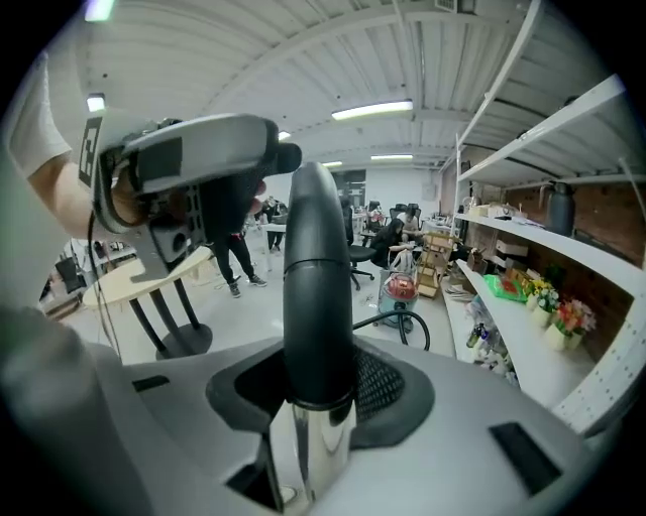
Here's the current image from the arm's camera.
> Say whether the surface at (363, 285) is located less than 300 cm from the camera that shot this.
yes
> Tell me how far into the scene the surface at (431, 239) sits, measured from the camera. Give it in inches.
55.0
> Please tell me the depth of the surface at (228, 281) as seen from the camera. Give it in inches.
67.7
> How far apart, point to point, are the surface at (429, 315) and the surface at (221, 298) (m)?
2.326
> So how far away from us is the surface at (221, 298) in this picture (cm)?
162.4
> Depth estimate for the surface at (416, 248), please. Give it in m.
2.076
